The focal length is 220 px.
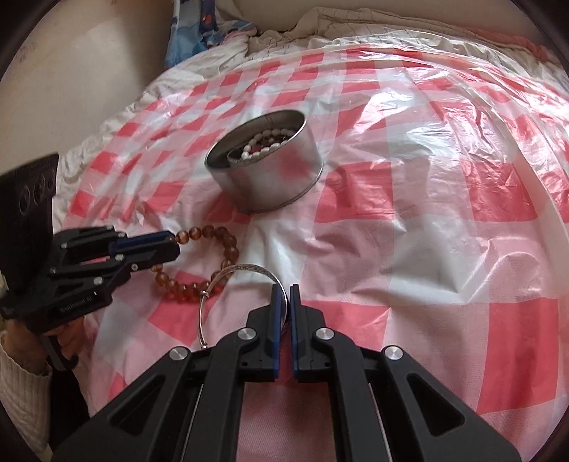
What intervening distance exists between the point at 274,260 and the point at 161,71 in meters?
1.134

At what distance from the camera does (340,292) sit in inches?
4.57

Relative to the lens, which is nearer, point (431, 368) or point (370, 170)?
point (431, 368)

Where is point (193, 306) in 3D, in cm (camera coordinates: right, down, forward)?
(-6.8, 5.0, 14.6)

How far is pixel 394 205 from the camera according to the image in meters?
0.127

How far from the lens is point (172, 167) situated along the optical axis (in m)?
0.275

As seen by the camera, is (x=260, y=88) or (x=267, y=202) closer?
(x=267, y=202)

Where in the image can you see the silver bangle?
(245, 267)

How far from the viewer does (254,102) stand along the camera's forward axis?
311 mm

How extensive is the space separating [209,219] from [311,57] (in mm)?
470

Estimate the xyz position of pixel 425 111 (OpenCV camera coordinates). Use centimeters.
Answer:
(14.4, -13.1, 16.2)

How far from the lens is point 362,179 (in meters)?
0.149

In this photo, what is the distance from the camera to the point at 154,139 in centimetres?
39.2

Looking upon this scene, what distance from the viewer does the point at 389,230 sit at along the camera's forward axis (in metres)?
0.120

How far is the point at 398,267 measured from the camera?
107 millimetres

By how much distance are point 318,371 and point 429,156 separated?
15.9 centimetres

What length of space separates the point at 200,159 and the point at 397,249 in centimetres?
25.4
